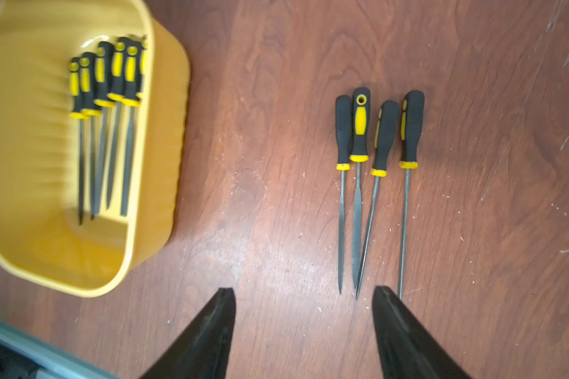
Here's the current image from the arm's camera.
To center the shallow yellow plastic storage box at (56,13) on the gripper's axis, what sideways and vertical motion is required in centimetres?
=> left: 24.3 cm / up: 11.8 cm
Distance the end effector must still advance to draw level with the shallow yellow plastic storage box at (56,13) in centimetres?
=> 19.7 cm
